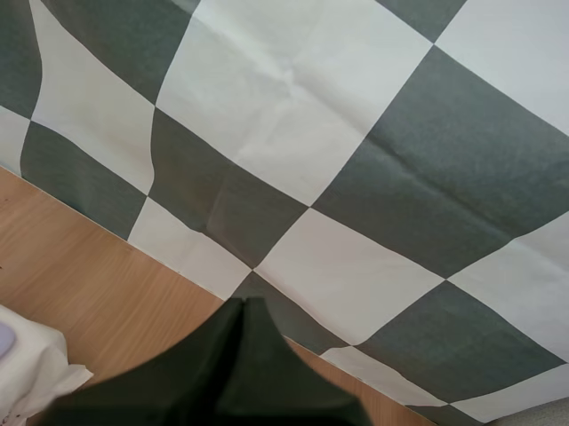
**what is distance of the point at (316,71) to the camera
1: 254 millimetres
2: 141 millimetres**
1: 254 millimetres

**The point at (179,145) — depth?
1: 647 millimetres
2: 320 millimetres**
2: 320 millimetres

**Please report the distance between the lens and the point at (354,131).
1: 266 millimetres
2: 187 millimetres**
1: 266 millimetres

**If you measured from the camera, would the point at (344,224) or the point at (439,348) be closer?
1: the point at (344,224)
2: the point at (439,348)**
1: the point at (344,224)

